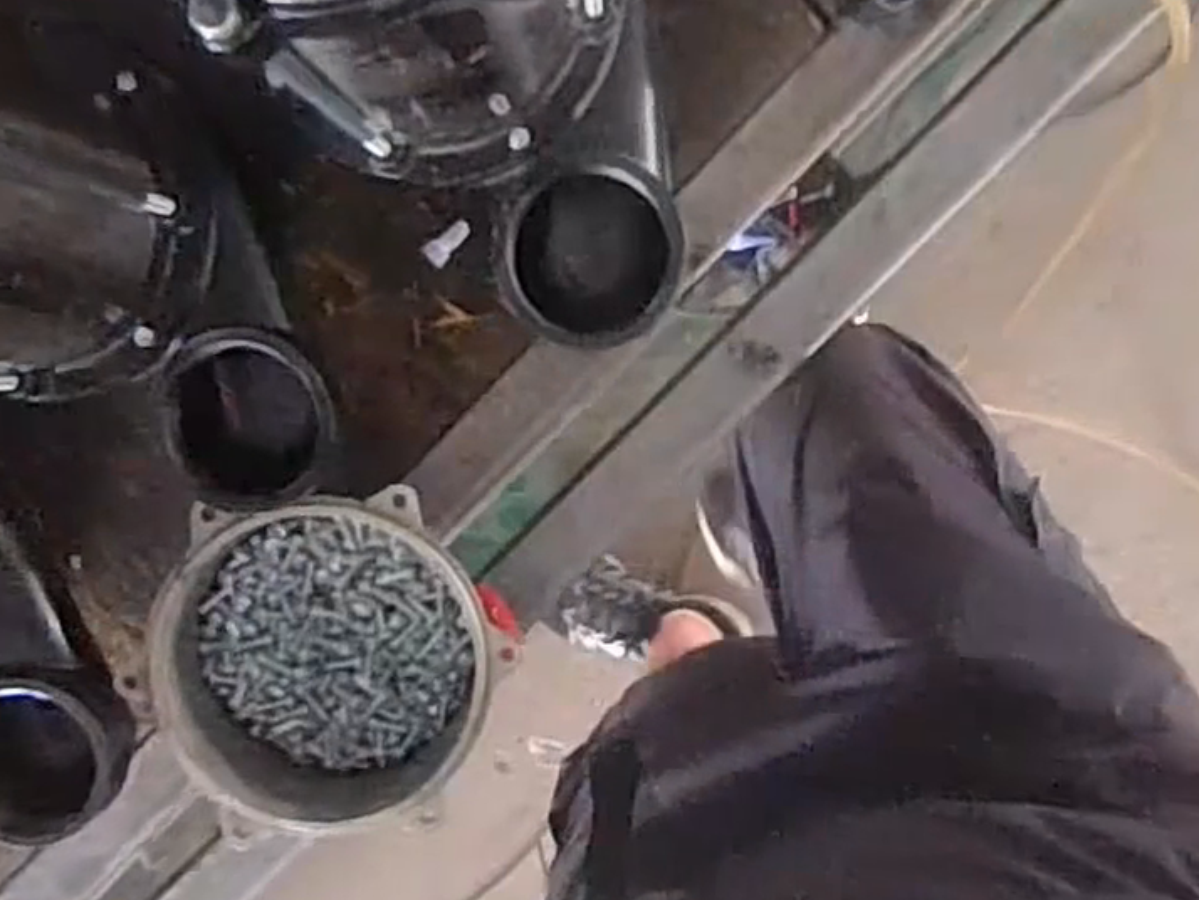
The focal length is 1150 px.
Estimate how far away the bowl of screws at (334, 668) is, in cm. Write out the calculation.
Edges: (147, 661), (495, 661)
True size ≈ 16.2 cm
Apparent size = 495 − 147 = 348 px
Depth = focal length × true size ÷ apparent size = 1150 × 16.2 ÷ 348 = 53.5 cm
